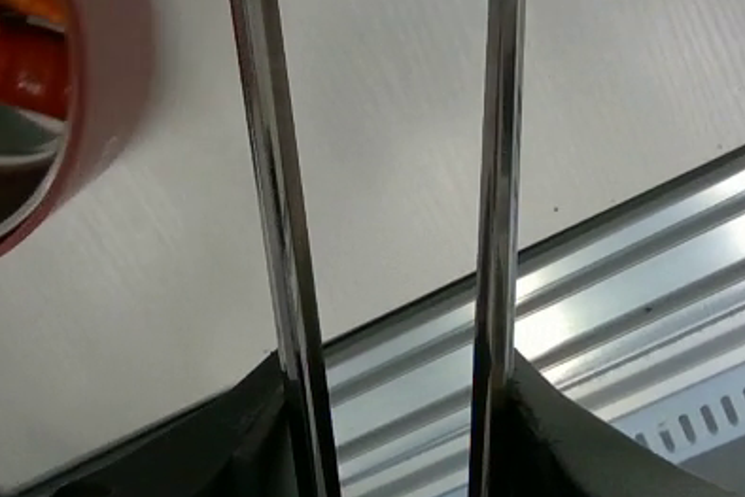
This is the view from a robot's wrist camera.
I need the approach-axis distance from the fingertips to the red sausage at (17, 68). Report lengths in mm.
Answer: I'd say 138 mm.
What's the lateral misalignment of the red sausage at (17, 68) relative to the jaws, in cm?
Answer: Best guess: 13.6 cm to the left.
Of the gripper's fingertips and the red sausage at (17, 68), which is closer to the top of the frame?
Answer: The red sausage at (17, 68) is nearer the top of the frame than the gripper's fingertips.
